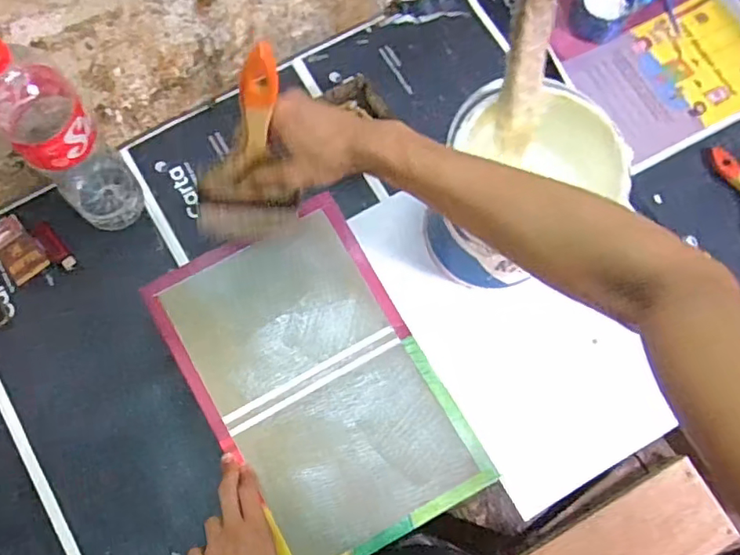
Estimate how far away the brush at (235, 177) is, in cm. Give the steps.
Edge pixels: (250, 49), (280, 231)
Actual size across the view ≈ 16.2 cm
Apparent size = √((280 - 250)² + (231 - 49)²) = 184 px
Focal length ≈ 550 px
Distance from the camera = focal length · actual size / apparent size = 550 · 16.2 / 184 = 48.4 cm
